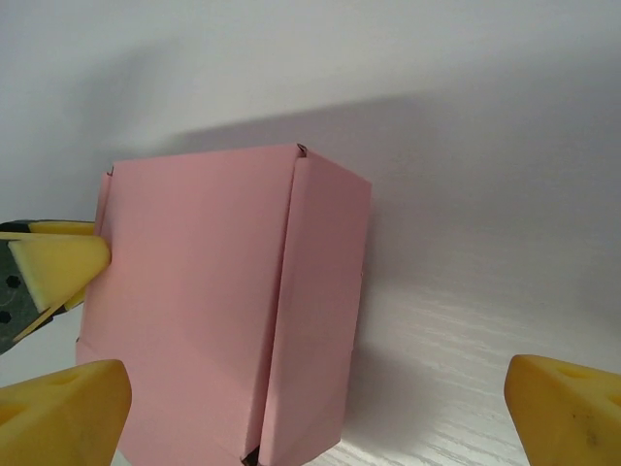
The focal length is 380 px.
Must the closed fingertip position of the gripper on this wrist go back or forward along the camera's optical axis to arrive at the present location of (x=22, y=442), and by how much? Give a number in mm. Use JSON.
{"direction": "back", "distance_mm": 31}

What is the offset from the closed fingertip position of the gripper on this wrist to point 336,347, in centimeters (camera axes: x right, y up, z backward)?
(0.7, -0.4, -3.8)

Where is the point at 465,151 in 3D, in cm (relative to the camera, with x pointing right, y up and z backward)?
(5.6, 2.9, -13.8)

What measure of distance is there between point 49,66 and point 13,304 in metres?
0.31

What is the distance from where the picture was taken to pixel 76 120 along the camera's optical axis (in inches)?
12.86

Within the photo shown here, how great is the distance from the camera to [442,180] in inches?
5.58

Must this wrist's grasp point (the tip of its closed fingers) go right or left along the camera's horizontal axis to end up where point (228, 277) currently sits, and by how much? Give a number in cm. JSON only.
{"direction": "left", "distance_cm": 2.9}

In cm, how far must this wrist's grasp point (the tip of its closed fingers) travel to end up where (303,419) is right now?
3.7

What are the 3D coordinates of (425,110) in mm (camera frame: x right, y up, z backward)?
(44, 48, -148)

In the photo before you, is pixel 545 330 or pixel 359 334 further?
pixel 359 334

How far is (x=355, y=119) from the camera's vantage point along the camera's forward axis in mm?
166

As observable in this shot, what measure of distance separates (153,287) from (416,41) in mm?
147

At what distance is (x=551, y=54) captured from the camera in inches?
4.93

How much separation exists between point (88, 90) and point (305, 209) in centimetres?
30.1

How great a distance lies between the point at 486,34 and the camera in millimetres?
138

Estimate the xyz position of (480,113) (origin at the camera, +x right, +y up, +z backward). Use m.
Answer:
(0.061, 0.043, -0.136)

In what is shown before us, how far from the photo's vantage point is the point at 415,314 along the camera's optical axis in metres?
0.14

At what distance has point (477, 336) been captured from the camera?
0.424ft

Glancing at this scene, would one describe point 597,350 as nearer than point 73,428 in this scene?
No

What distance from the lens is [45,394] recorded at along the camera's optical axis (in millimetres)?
74

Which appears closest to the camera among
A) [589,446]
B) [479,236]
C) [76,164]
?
[589,446]

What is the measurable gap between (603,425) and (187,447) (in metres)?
0.12

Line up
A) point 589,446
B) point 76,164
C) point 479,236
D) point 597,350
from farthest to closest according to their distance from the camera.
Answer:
point 76,164 > point 479,236 > point 597,350 > point 589,446

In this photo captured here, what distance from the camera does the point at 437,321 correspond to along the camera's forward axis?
0.451 feet

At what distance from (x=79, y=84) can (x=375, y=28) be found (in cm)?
28.9

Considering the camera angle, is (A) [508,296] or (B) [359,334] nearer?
(A) [508,296]

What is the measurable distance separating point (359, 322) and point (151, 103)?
21.0 centimetres
